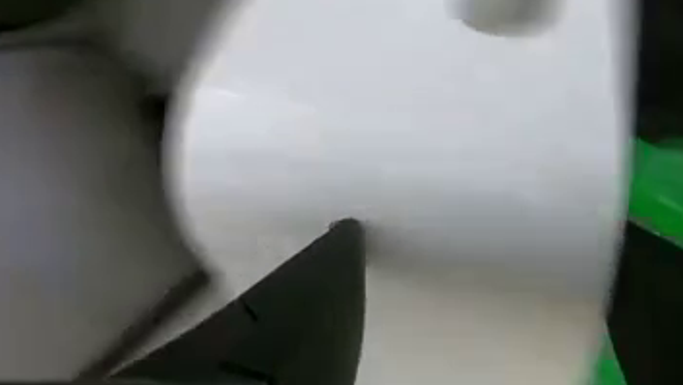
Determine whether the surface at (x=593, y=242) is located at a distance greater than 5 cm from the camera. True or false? True
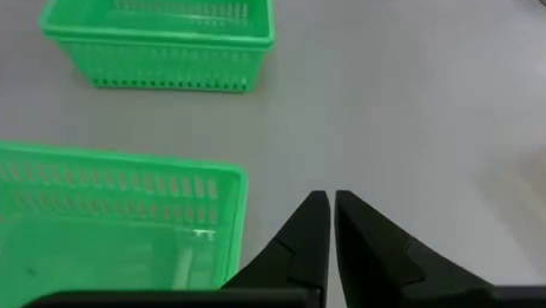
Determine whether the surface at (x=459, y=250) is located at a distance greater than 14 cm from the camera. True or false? True
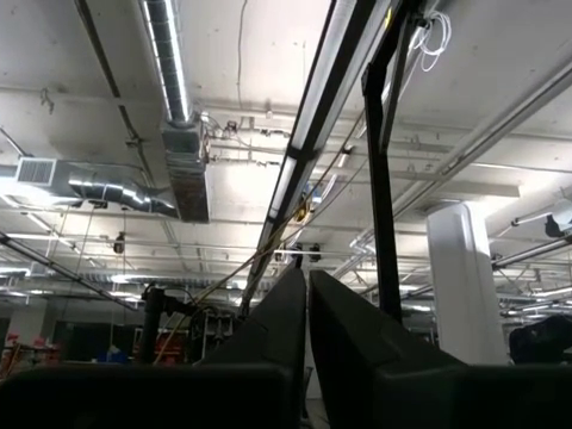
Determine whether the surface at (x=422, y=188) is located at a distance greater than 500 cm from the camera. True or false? False
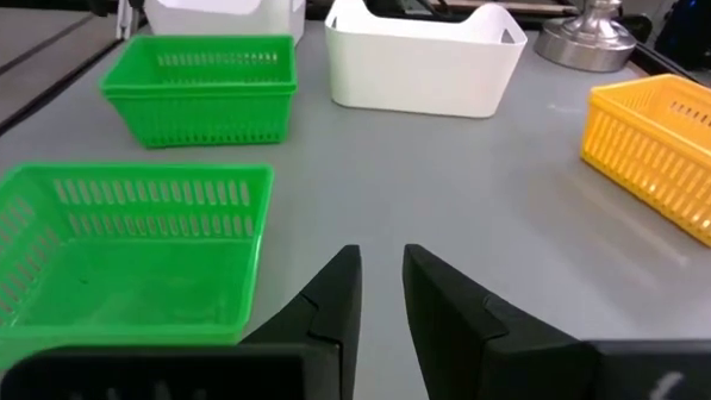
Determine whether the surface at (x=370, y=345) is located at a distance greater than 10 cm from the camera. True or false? True
